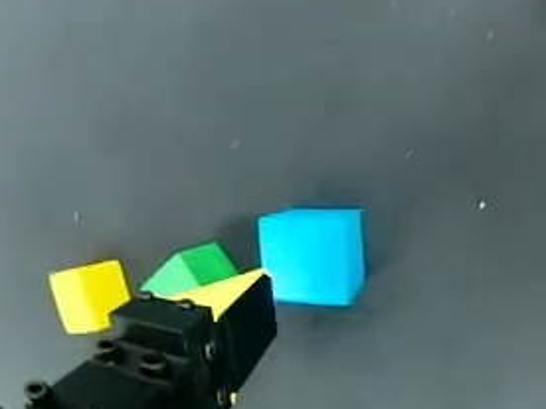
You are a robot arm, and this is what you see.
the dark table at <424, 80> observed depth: 144 mm
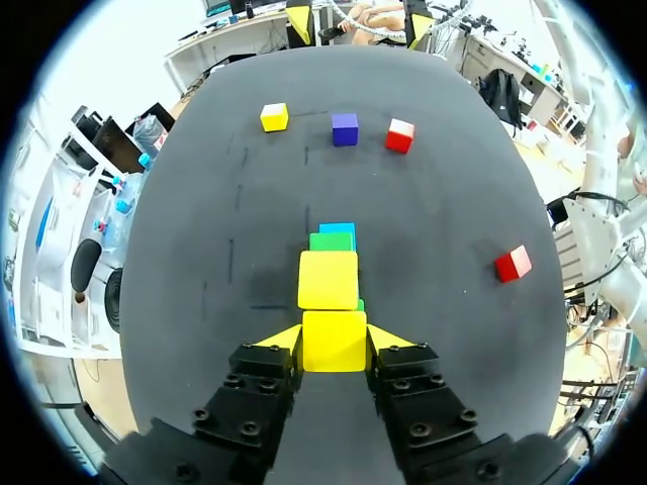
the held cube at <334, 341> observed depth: 98 mm
